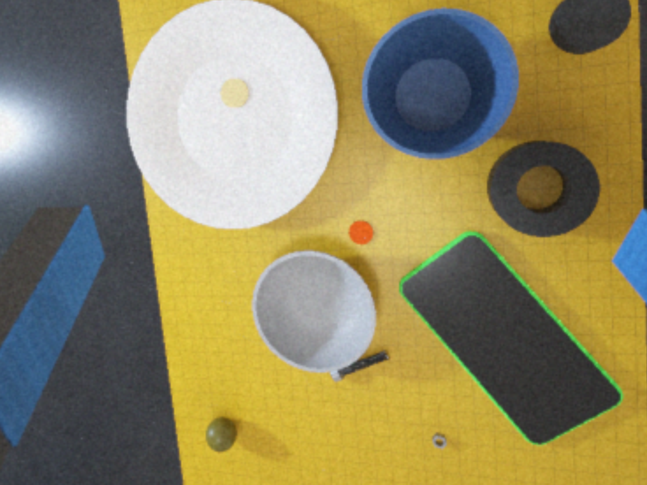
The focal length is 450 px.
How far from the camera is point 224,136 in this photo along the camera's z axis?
36.5cm

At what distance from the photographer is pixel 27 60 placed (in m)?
0.391

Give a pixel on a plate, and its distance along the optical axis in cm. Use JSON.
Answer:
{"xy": [218, 139], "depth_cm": 36.6}

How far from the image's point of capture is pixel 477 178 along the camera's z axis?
0.340m

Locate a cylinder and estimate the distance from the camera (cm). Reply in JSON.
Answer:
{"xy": [589, 18], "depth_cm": 28.5}

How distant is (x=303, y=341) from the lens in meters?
0.386

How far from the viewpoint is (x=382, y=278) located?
0.373 meters

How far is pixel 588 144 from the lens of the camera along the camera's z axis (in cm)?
32.2

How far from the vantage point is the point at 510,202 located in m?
0.322

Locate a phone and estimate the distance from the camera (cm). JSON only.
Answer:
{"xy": [508, 340], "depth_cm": 35.7}

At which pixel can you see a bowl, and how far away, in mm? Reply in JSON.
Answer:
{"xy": [313, 311], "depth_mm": 387}

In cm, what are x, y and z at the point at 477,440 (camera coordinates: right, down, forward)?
(11.6, 15.0, 39.0)

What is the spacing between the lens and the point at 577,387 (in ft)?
1.169

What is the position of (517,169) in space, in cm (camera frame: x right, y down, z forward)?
(12.8, -5.1, 31.6)

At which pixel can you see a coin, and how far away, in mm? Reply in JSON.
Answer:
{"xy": [361, 232], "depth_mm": 365}

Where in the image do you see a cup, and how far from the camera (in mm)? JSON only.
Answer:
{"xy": [440, 83], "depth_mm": 324}
